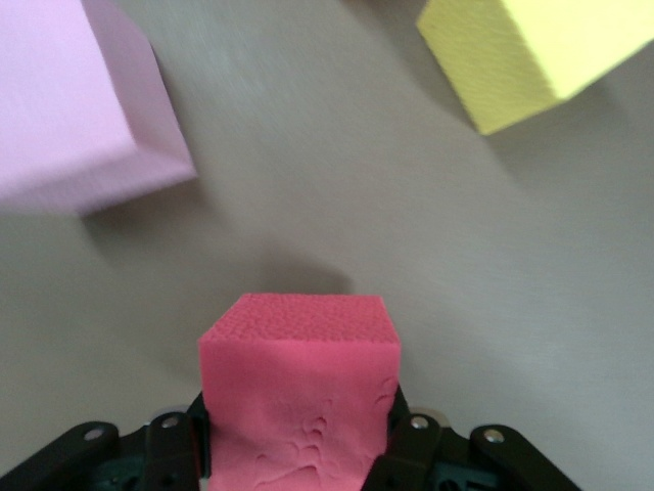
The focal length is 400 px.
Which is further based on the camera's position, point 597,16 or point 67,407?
point 67,407

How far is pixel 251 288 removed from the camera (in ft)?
0.626

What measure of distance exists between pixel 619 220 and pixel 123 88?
22.6cm

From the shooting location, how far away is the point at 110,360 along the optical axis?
19.1cm

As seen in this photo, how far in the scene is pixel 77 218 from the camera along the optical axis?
7.21 inches

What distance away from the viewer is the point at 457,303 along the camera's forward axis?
0.644 ft

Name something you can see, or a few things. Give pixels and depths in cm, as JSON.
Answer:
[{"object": "loose pink block", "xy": [72, 102], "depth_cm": 12.2}, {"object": "red block", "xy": [297, 393], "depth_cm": 11.8}, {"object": "yellow block", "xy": [531, 56], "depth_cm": 13.0}]

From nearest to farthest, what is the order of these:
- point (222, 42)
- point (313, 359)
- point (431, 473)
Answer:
point (431, 473), point (313, 359), point (222, 42)

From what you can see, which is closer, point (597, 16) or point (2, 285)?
point (597, 16)

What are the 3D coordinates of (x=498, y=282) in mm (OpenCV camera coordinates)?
(83, 16, 196)

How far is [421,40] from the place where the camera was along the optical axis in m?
0.184

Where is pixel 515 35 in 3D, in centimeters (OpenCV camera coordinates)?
(6.2, -7.2, 13.1)

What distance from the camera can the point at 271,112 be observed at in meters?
0.184

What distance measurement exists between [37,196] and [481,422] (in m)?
0.224

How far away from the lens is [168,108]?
0.567 ft

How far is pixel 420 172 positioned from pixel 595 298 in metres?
0.111

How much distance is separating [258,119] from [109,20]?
0.067 m

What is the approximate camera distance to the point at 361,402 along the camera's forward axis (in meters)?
0.119
